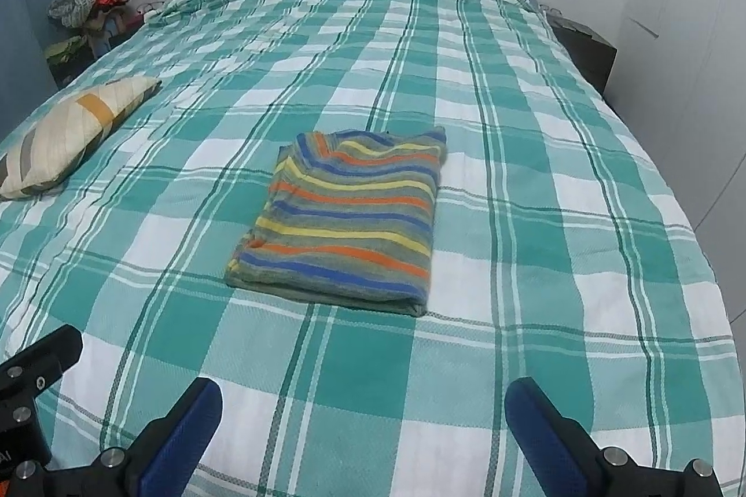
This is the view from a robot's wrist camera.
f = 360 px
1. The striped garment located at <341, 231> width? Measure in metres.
0.178
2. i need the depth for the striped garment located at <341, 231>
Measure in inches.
13.7
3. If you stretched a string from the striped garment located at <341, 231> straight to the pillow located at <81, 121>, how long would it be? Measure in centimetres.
55.3
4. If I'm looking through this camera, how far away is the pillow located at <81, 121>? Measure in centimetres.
45.2
